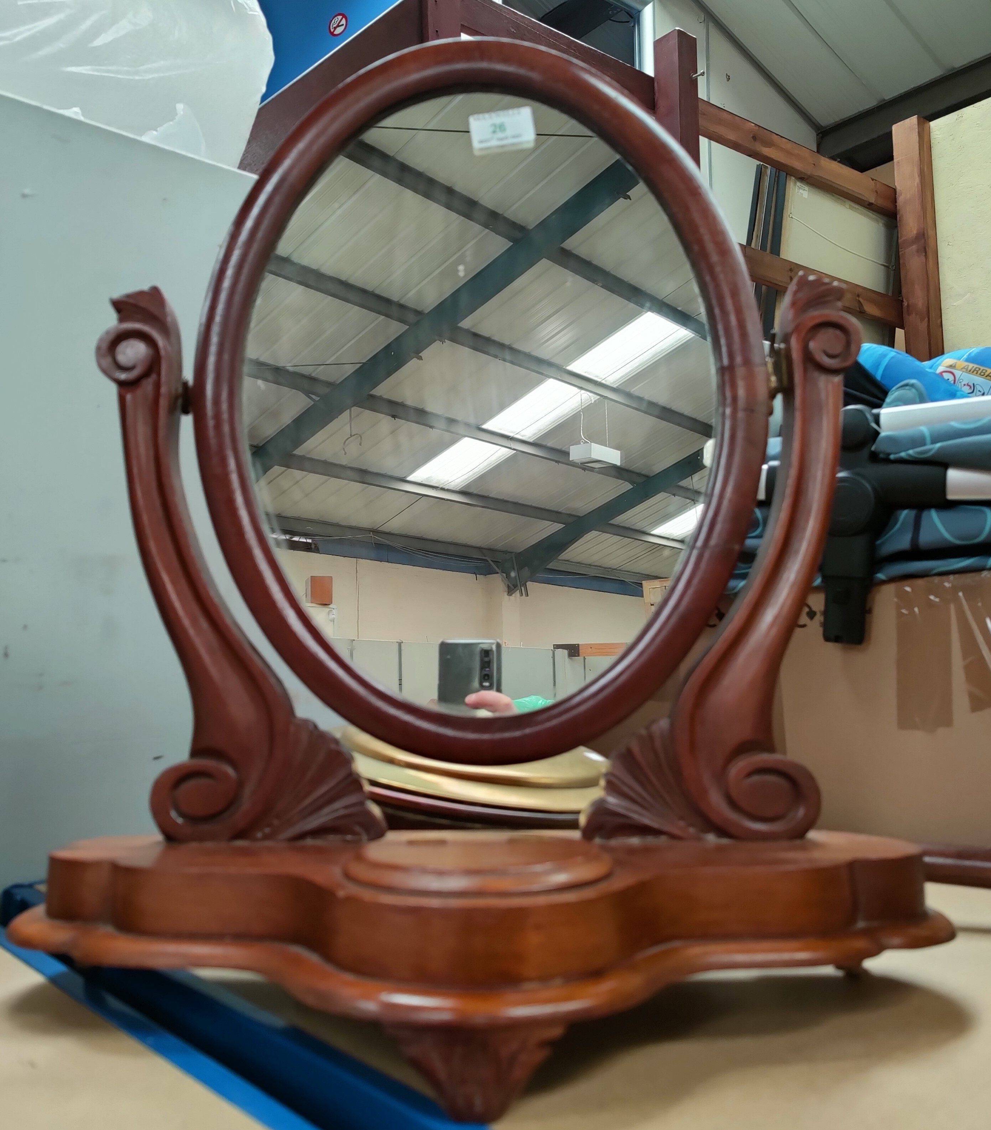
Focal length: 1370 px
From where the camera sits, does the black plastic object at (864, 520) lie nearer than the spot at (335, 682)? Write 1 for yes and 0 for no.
0

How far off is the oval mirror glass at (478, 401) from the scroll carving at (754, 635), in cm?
Approximately 28.1 centimetres.

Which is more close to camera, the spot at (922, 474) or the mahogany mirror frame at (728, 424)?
The mahogany mirror frame at (728, 424).

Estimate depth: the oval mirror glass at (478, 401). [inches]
Approximately 40.6 inches.

